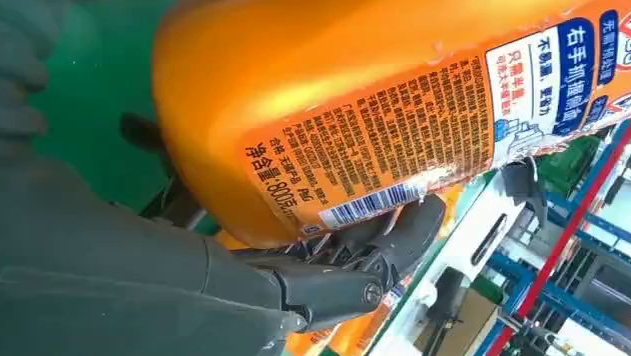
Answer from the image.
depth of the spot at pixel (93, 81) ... 21.7 centimeters
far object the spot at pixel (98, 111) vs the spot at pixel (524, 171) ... the spot at pixel (524, 171)
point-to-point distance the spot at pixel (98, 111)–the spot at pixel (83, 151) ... 2.3 centimeters
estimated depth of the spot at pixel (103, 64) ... 21.6 centimeters
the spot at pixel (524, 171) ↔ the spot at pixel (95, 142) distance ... 87.4 centimeters
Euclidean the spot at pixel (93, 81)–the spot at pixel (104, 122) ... 2.4 centimeters
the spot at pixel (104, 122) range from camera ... 23.2 centimeters
